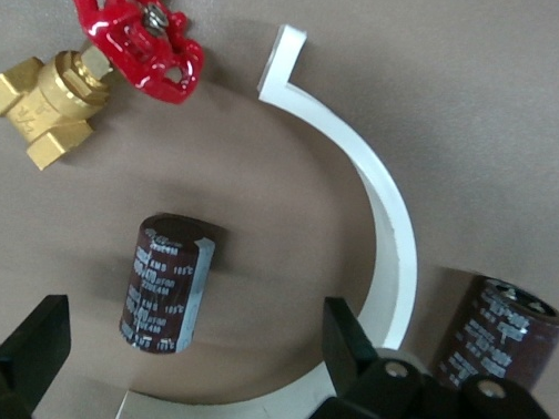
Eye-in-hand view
What left-right and up-down translation of the end effector aligns it with the dark electrolytic capacitor located at (173, 247), leaving depth alone? 7 mm to the left, then 31 mm up
depth of the dark electrolytic capacitor located at (173, 247) ~153 mm
